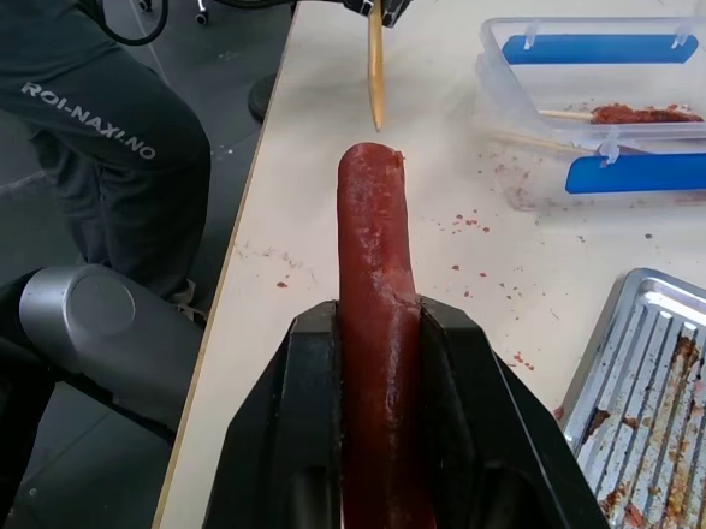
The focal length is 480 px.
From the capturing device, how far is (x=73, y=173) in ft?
2.432

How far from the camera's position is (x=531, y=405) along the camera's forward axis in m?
0.065

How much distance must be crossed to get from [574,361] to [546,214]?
0.103 metres

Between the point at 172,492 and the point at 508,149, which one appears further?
the point at 508,149

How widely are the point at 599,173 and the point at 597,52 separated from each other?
0.152 m

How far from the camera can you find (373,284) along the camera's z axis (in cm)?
8.7

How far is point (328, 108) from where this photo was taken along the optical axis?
14.38 inches

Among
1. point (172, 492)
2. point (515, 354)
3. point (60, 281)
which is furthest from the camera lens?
point (60, 281)

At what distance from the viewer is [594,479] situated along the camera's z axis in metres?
0.193

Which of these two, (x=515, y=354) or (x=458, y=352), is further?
(x=515, y=354)

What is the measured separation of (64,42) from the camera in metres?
0.497

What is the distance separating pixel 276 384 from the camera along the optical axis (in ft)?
0.223

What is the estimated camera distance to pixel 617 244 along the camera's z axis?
10.96 inches

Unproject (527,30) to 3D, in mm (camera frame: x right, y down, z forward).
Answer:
(123, -165, 335)

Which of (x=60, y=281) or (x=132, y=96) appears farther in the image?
(x=132, y=96)

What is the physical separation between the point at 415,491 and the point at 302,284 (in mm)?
189

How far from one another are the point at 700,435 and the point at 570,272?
0.323ft

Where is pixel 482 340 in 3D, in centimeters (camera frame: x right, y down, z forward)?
(2.0, 1.2, 7.2)

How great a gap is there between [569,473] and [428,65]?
40.3 cm

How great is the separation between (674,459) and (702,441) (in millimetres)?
17

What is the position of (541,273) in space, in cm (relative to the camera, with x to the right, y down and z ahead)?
(10.6, 0.5, 26.6)

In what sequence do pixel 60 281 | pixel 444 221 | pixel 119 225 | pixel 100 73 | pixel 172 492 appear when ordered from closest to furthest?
pixel 172 492 < pixel 444 221 < pixel 60 281 < pixel 100 73 < pixel 119 225

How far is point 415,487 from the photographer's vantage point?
74 mm
